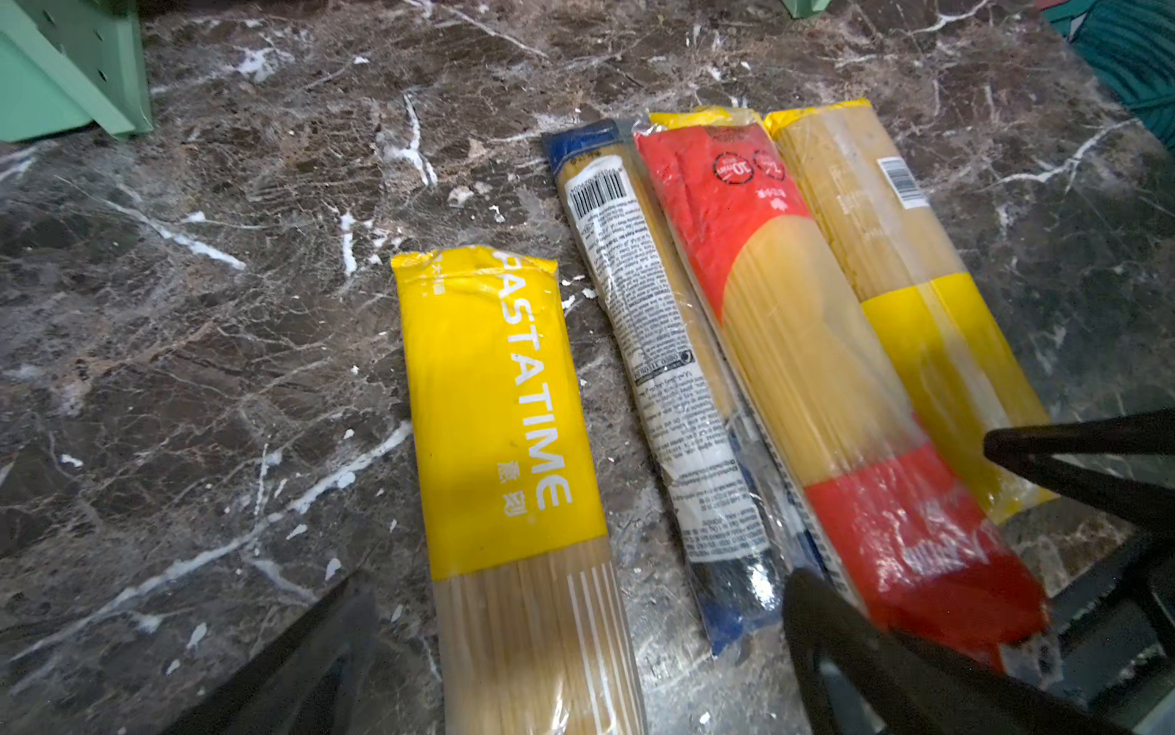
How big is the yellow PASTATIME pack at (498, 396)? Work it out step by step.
Physical size ≈ 14.4 cm
Edges: (479, 247), (519, 558)
Apparent size = √((519 − 479)² + (558 − 247)²) = 314 px
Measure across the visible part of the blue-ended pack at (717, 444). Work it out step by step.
Physical size ≈ 26.3 cm
Edges: (609, 120), (777, 621)
Apparent size = √((777 − 609)² + (621 − 120)²) = 528 px
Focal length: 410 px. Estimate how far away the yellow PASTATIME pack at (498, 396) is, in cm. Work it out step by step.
Depth = focal length × physical size / apparent size = 410 × 14.4 / 314 = 18.8 cm
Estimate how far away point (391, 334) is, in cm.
22.7
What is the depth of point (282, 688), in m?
0.066
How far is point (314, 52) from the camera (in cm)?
27.9
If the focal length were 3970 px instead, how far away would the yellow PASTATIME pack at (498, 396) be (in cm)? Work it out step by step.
Depth = focal length × physical size / apparent size = 3970 × 14.4 / 314 = 182.1 cm
